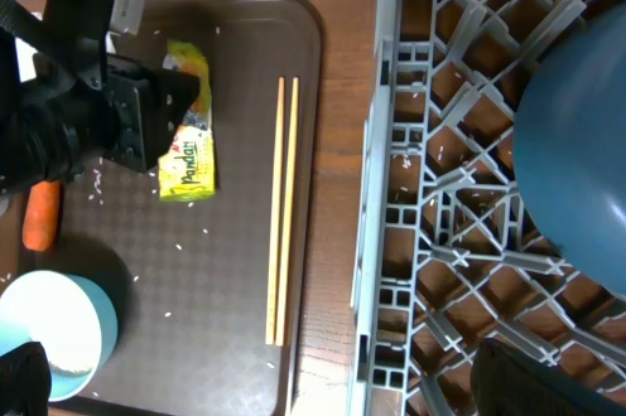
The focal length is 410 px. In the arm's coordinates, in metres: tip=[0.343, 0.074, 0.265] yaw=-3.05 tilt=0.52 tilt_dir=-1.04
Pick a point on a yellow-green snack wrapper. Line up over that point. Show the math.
Yellow-green snack wrapper: at (187, 161)
Spot straight below the gripper: (337, 276)
Offset right in the image ≈ -0.133 m
Offset up in the image ≈ 0.102 m
Image right, in the arm's axes = (cos(yaw), sin(yaw)) = (cos(-3.05), sin(-3.05)) = (-0.996, -0.091)
Image up, in the arm's axes = (-sin(yaw), cos(yaw)) = (0.091, -0.996)
Move = offset right · image right + offset up · image up = -0.133 · (-0.996, -0.091) + 0.102 · (0.091, -0.996) = (0.142, -0.089) m
Goal = tip + move = (0.343, 0.074) + (0.142, -0.089) = (0.485, -0.015) m
Distance to move = √(0.142² + (-0.089)²) = 0.168 m
Lined up already (within 0.02 m)? 0.168 ≥ 0.02, so no
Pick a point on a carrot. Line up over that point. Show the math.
Carrot: at (44, 194)
Spot straight below the gripper: (337, 276)
Offset right in the image ≈ -0.285 m
Offset up in the image ≈ 0.074 m
Image right, in the arm's axes = (cos(yaw), sin(yaw)) = (cos(-3.05), sin(-3.05)) = (-0.996, -0.091)
Image up, in the arm's axes = (-sin(yaw), cos(yaw)) = (0.091, -0.996)
Move = offset right · image right + offset up · image up = -0.285 · (-0.996, -0.091) + 0.074 · (0.091, -0.996) = (0.291, -0.048) m
Goal = tip + move = (0.343, 0.074) + (0.291, -0.048) = (0.634, 0.026) m
Distance to move = √(0.291² + (-0.048)²) = 0.295 m
Lined up already (within 0.02 m)? 0.295 ≥ 0.02, so no
